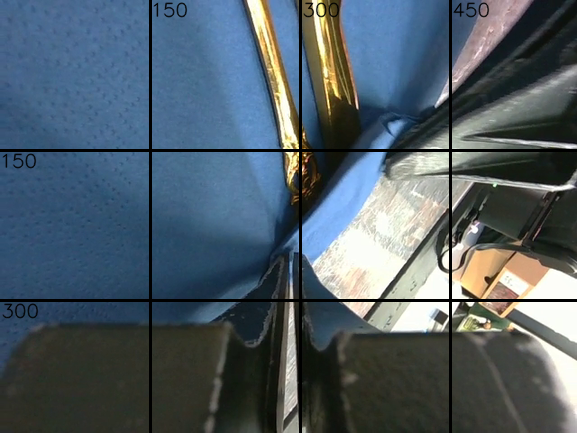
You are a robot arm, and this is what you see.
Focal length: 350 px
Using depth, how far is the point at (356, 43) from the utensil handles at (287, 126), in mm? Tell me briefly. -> I'd say 40 mm.
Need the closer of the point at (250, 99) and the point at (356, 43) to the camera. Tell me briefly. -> Should be the point at (250, 99).
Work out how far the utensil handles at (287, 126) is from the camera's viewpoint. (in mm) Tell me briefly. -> Maybe 107 mm.
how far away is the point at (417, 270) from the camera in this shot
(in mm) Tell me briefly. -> Around 390 mm.
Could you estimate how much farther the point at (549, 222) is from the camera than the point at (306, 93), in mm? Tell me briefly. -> Estimated 265 mm.
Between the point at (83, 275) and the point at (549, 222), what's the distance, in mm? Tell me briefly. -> Somewhere around 437 mm.
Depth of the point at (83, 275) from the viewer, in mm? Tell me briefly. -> The point at (83, 275) sits about 82 mm away.
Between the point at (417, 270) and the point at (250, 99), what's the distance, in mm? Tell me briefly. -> Roughly 344 mm in a straight line.
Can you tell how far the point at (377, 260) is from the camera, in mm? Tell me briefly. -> The depth is 262 mm.
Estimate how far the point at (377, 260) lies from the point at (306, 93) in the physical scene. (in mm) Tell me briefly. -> About 177 mm, straight-line.
